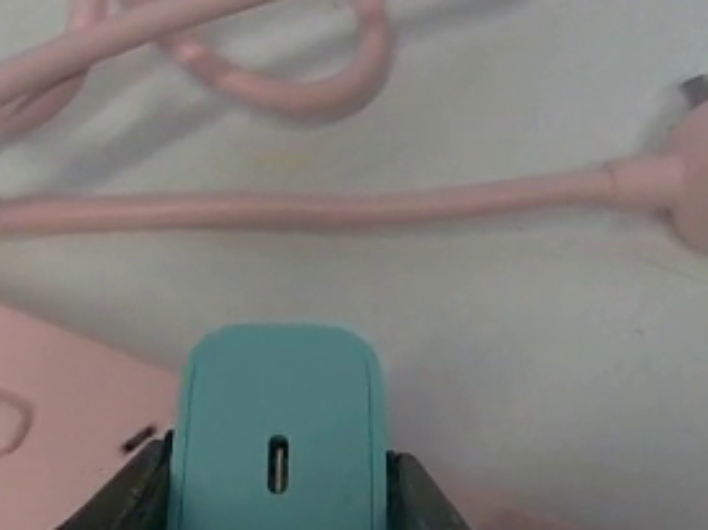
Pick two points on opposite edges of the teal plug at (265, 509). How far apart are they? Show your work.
True size ≈ 2.6 cm
Edge pixels: (172, 508), (385, 512)
Size in the image = √((385 − 172)² + (512 − 508)²) = 213 px
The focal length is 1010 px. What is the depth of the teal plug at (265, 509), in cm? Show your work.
Distance from the camera = focal length × true size / size in the image = 1010 × 2.6 / 213 = 12.3 cm
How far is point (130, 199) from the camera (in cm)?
22.9
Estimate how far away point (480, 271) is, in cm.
23.2
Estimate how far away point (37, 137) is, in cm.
23.6
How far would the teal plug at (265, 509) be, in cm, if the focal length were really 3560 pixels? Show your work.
Distance from the camera = focal length × true size / size in the image = 3560 × 2.6 / 213 = 43.5 cm
